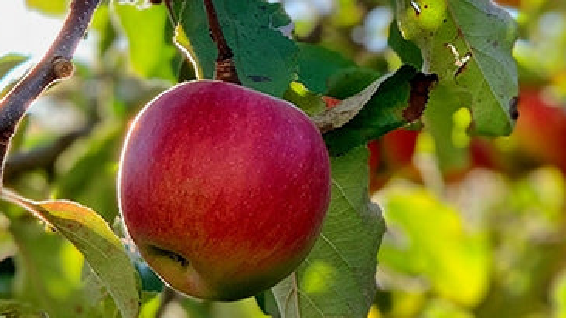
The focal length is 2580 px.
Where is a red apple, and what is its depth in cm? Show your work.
Pixel: (221, 187)
Endpoints: (190, 82), (252, 295)
Size in the image = sqrt((252 - 190)^2 + (295 - 82)^2) = 222 px
Physical size: about 7.8 cm
Distance from the camera = focal length * physical size / size in the image = 2580 * 7.8 / 222 = 90.6 cm
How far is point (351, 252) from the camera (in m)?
1.008
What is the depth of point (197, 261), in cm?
90.3
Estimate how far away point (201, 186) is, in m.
0.898
